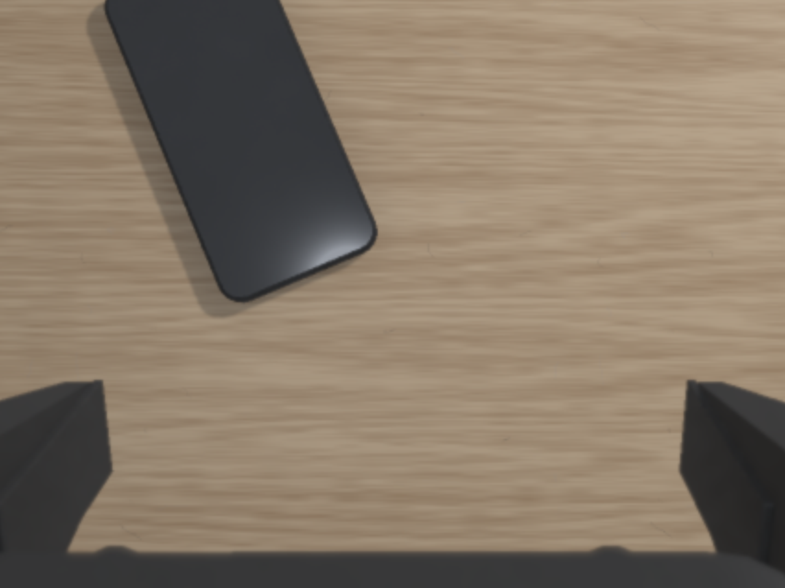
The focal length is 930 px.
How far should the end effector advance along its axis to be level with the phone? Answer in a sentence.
Along the gripper's pointing direction, the phone lies ahead of the fingertips by 28.7 cm.
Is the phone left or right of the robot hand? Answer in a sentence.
From the hand's current position, the phone is to the left.
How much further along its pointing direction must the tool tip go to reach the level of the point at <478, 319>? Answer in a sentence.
In the pointing direction, the distance still to close between the jaws and the point at <478, 319> is 26.6 cm.
